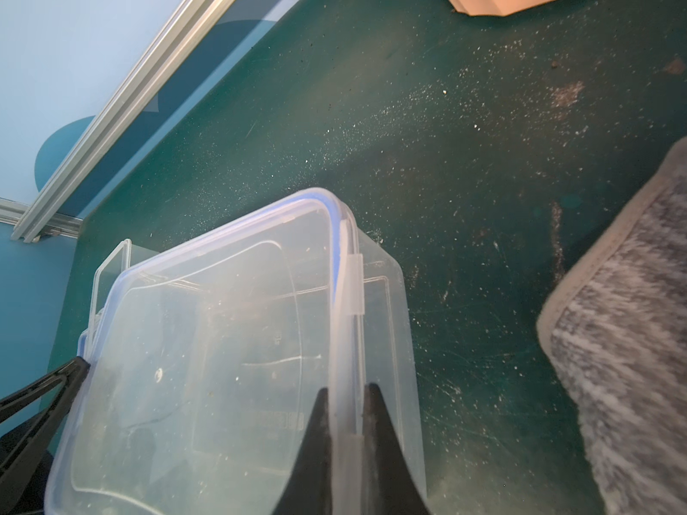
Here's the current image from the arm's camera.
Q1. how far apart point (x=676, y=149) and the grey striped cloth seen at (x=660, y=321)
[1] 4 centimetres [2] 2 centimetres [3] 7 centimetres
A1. 3

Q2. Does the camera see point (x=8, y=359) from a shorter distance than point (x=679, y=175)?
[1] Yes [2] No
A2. 2

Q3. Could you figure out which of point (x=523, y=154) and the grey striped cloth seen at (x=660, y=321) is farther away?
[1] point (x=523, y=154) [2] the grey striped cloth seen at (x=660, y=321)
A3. 1

